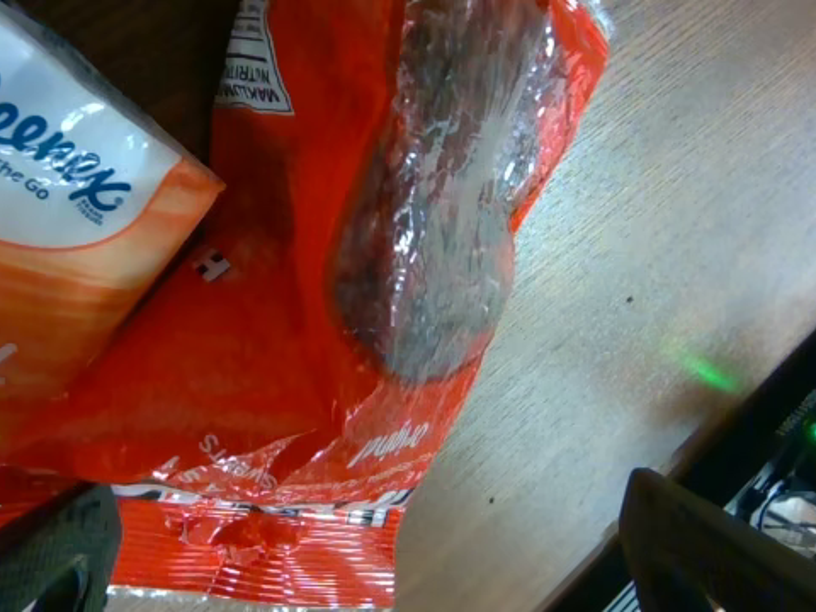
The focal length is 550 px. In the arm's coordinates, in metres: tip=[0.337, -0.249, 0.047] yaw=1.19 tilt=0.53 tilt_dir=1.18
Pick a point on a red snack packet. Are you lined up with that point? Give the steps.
Red snack packet: at (267, 398)
Spot straight below the gripper: (345, 472)
Error right in the picture ≈ -0.011 m
Error up in the picture ≈ 0.015 m
Picture right, in the arm's axes = (cos(yaw), sin(yaw)) = (cos(1.19), sin(1.19)) = (0.372, 0.928)
Picture up, in the arm's axes = (-sin(yaw), cos(yaw)) = (-0.928, 0.372)
Move = error right × picture right + error up × picture up = -0.011 × (0.372, 0.928) + 0.015 × (-0.928, 0.372) = (-0.018, -0.005) m
Target = tip + move = (0.337, -0.249) + (-0.018, -0.005) = (0.319, -0.254) m
Length of the move = √((-0.018)² + (-0.005)²) = 0.019 m
Lined up (within 0.02 m)? 0.019 < 0.02, so yes
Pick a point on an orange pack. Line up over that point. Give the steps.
Orange pack: at (19, 201)
Spot straight below the gripper: (345, 472)
Error right in the picture ≈ -0.040 m
Error up in the picture ≈ 0.051 m
Picture right, in the arm's axes = (cos(yaw), sin(yaw)) = (cos(1.19), sin(1.19)) = (0.372, 0.928)
Picture up, in the arm's axes = (-sin(yaw), cos(yaw)) = (-0.928, 0.372)
Move = error right × picture right + error up × picture up = -0.040 × (0.372, 0.928) + 0.051 × (-0.928, 0.372) = (-0.062, -0.018) m
Target = tip + move = (0.337, -0.249) + (-0.062, -0.018) = (0.275, -0.267) m
Length of the move = √((-0.062)² + (-0.018)²) = 0.065 m
Already lined up (within 0.02 m)? 0.065 ≥ 0.02, so no
